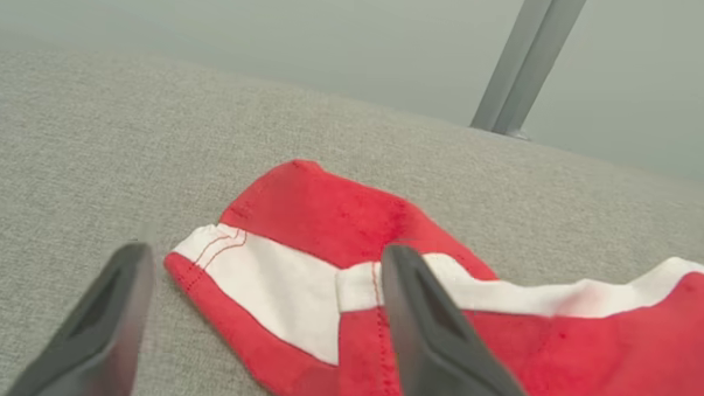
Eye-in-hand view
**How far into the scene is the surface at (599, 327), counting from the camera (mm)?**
That's 197 mm.

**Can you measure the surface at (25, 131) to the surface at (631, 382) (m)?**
Roughly 0.299 m.

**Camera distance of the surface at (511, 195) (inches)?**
14.6 in or so.

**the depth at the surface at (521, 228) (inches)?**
Around 13.4 in.

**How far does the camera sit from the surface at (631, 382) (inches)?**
7.1 in.

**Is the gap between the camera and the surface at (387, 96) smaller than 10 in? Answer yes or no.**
no

